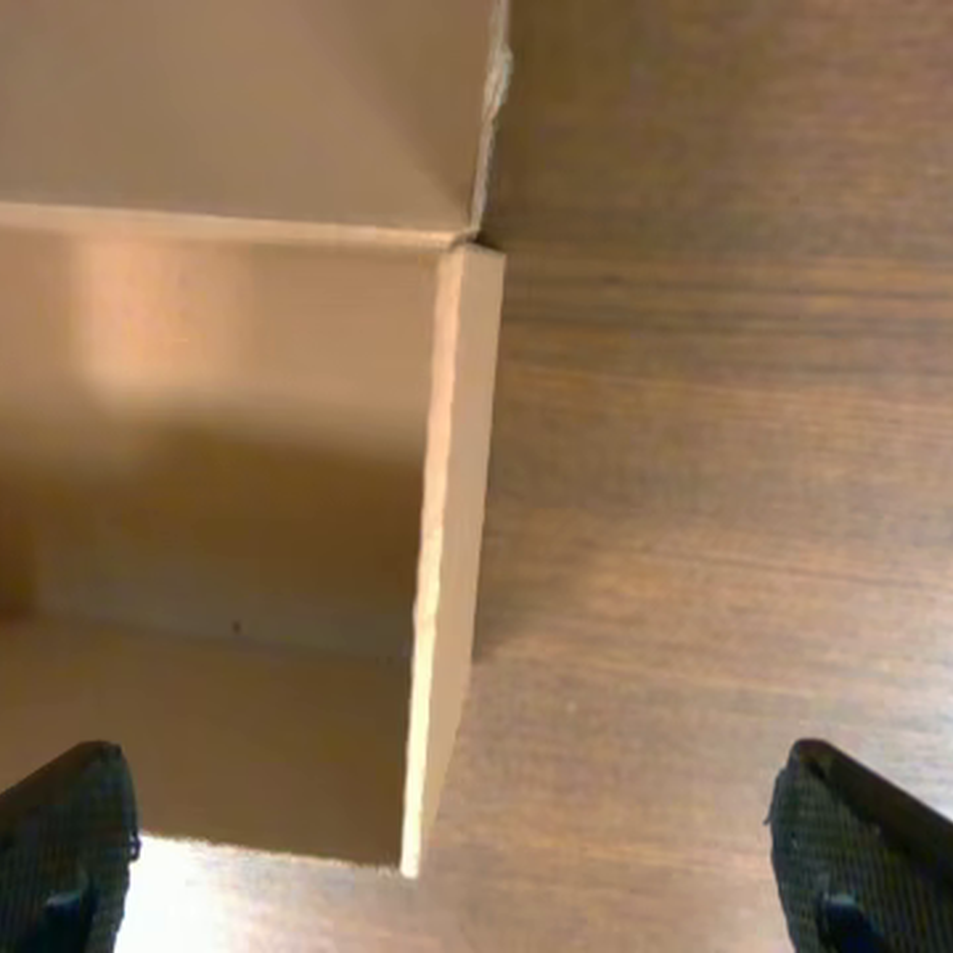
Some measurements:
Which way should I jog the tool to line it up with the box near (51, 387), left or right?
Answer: left
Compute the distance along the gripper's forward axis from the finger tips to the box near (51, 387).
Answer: 19.4 centimeters
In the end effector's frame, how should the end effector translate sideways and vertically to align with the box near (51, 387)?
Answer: left: 13.5 centimeters, down: 2.4 centimeters
